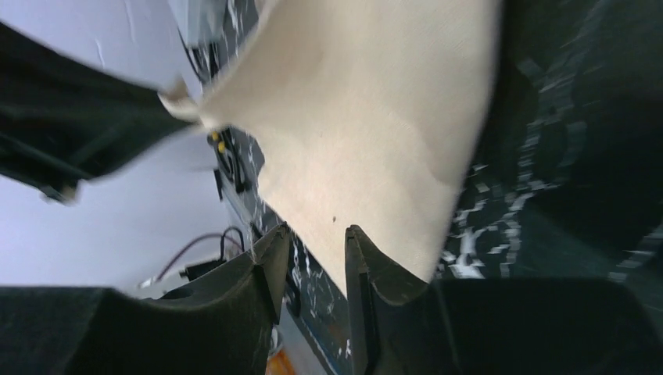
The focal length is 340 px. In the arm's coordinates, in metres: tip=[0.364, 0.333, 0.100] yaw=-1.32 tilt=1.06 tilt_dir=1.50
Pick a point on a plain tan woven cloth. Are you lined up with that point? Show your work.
Plain tan woven cloth: pixel (355, 82)
Going straight down, the gripper lands at: (437, 183)
Error right in the image ≈ -0.078 m
Error up in the image ≈ 0.034 m
Image right, in the arm's axes = (cos(yaw), sin(yaw)) = (cos(-1.32), sin(-1.32)) = (0.248, -0.969)
Image up, in the arm's axes = (-sin(yaw), cos(yaw)) = (0.969, 0.248)
Move = error right × image right + error up × image up = -0.078 × (0.248, -0.969) + 0.034 × (0.969, 0.248) = (0.014, 0.084) m
Goal = tip + move = (0.364, 0.333) + (0.014, 0.084) = (0.378, 0.417) m
Length of the move = √(0.014² + 0.084²) = 0.085 m
Lined up (within 0.02 m)? 0.085 ≥ 0.02, so no
